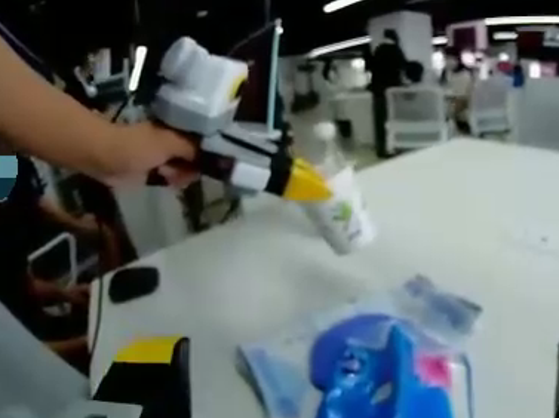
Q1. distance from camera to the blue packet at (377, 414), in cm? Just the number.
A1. 16.9

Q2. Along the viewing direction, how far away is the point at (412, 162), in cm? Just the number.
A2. 78.9

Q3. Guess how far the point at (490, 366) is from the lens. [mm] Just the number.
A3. 200

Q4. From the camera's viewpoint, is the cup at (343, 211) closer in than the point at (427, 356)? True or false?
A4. false

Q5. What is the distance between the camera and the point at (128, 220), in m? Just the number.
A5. 1.735

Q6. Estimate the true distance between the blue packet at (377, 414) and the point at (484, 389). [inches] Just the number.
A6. 3.9

